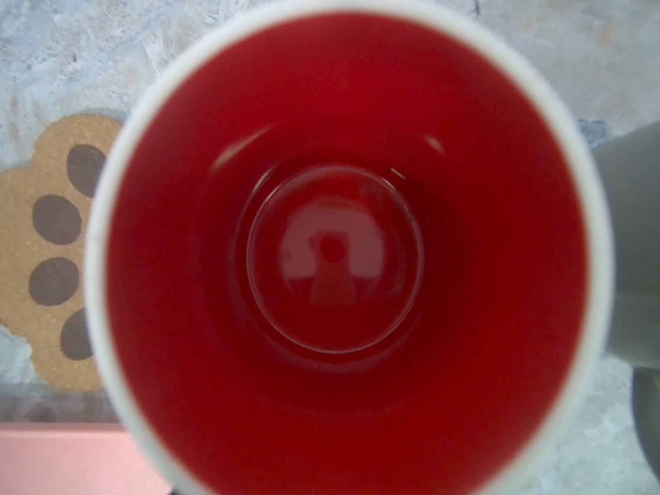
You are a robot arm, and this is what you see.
- jaw alignment to the pink tray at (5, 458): 15.3 cm to the left and 5.4 cm down.
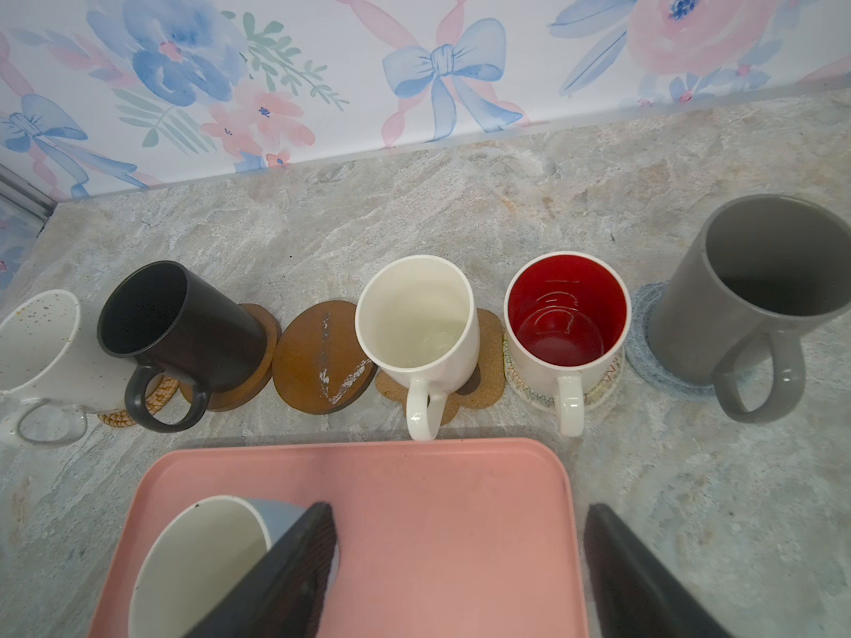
- jaw alignment to the grey cup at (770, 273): 21.1 cm to the right and 0.4 cm up.
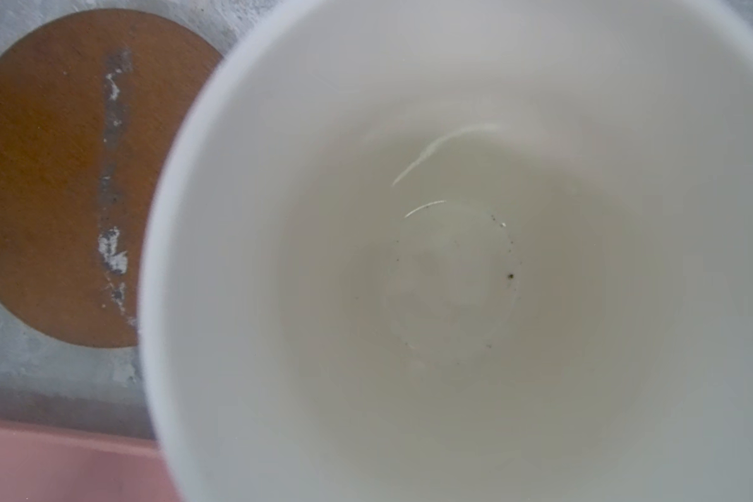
- jaw alignment to the brown round coaster at (83, 99): 12.6 cm to the left and 6.5 cm up.
